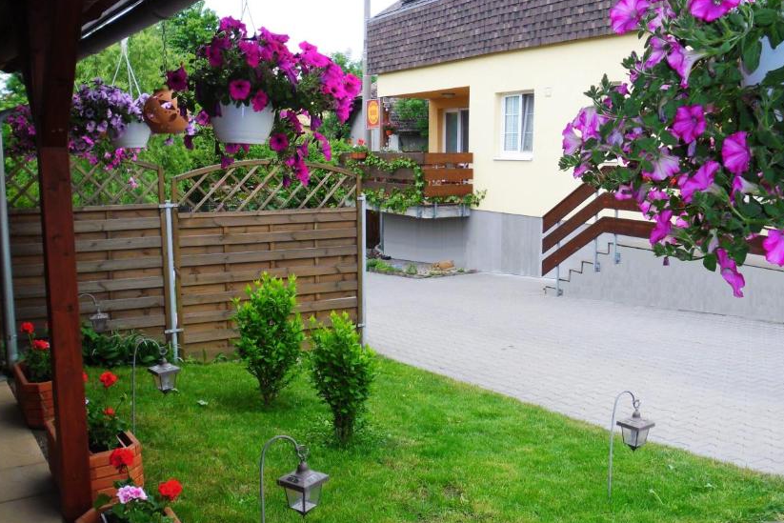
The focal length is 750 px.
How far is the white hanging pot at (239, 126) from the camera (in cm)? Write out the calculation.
Opposite edges: (211, 120), (272, 127)
Actual size ≈ 32.2 cm
Size in pixels = sqrt((272 - 211)^2 + (127 - 120)^2) = 61 px
Depth = focal length * actual size / size in pixels = 750 * 32.2 / 61 = 395.9 cm
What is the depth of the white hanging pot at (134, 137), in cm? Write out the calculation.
Opposite edges: (113, 137), (150, 137)
Actual size ≈ 29.4 cm
Size in pixels = 150 - 113 = 37 px
Depth = focal length * actual size / size in pixels = 750 * 29.4 / 37 = 595.9 cm
